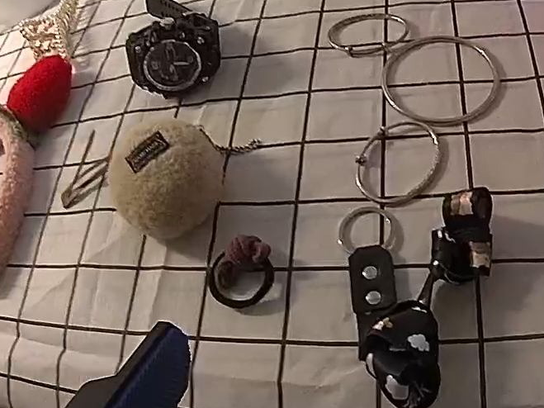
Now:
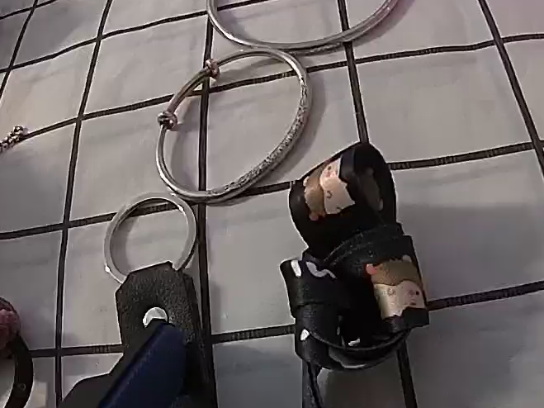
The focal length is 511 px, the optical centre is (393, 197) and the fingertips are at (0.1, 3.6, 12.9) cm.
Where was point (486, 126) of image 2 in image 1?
[535, 177]
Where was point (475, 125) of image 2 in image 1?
[530, 176]
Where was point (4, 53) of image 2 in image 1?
[233, 86]
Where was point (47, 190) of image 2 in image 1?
[282, 181]
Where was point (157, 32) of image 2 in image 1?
[349, 95]
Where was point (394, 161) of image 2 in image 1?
[491, 192]
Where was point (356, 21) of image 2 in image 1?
[470, 109]
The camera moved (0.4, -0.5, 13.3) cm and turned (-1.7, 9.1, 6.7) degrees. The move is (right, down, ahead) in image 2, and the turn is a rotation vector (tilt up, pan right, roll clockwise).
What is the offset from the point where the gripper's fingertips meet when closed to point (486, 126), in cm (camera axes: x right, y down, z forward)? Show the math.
Same point in image 1: (535, 177)
Lens distortion: too large to triangulate
Depth by eye ≈ 14.0 cm
Right of the camera = (x − centre x) × depth / focal length = (486 − 393) × 14.0 / 511 = 2.5 cm
Down from the camera = (y − centre y) × depth / focal length = (126 − 197) × 14.0 / 511 = -1.9 cm
From the fingertips = (right, down, depth) − fingertips = (2.5, -1.9, 14.0) − (0.1, 3.6, 12.9) = (2.4, -5.5, 1.1) cm
Would closing now pinch that exact spot? no
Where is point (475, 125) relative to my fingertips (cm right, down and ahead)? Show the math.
Same point in image 1: (530, 176)
Lens distortion: too large to triangulate
Depth by eye ≈ 14.1 cm
Right of the camera = (x − centre x) × depth / focal length = (475 − 393) × 14.1 / 511 = 2.3 cm
Down from the camera = (y − centre y) × depth / focal length = (125 − 197) × 14.1 / 511 = -2.0 cm
From the fingertips = (right, down, depth) − fingertips = (2.3, -2.0, 14.1) − (0.1, 3.6, 12.9) = (2.2, -5.6, 1.2) cm
Would closing now pinch that exact spot? no
